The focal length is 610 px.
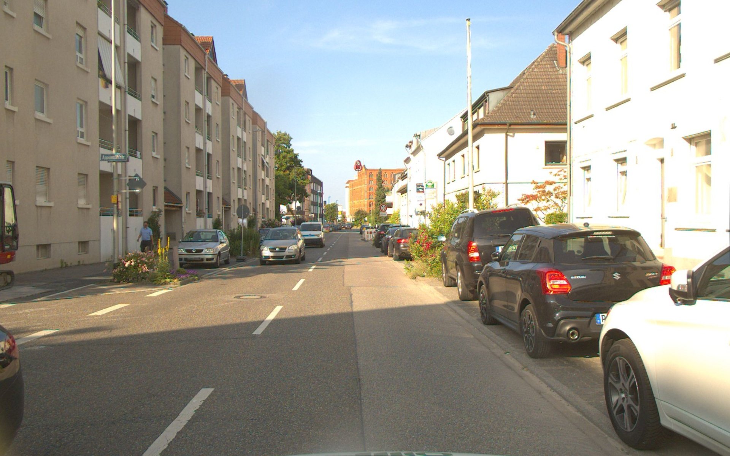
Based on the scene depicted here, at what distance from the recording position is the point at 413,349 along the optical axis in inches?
298

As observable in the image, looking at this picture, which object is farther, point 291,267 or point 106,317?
point 291,267

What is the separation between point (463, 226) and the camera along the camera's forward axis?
41.7 ft

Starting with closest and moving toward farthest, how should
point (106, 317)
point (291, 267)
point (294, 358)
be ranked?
point (294, 358) < point (106, 317) < point (291, 267)

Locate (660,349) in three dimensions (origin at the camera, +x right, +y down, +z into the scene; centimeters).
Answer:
(185, 76, 393)

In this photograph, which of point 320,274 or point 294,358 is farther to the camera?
point 320,274

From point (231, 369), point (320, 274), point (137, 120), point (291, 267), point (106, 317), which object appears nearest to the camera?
point (231, 369)

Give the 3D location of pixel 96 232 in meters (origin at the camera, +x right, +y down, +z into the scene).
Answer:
(-11.21, 0.33, 25.01)

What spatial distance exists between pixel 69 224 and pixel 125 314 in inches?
547

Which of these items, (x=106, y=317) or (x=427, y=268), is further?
(x=427, y=268)

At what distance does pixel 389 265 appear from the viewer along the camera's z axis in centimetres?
2377

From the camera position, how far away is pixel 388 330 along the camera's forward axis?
8920mm

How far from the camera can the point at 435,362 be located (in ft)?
22.7

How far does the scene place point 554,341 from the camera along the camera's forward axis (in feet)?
22.2

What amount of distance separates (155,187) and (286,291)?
21.5 meters

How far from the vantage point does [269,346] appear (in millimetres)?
7683

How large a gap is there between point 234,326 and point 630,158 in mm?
12054

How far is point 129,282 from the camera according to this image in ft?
54.3

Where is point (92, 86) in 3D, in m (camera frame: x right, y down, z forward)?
(-11.26, -5.32, 24.78)

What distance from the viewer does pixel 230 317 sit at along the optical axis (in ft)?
33.7

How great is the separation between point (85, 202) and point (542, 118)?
958 inches

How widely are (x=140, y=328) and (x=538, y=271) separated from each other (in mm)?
5891

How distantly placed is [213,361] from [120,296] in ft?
26.0
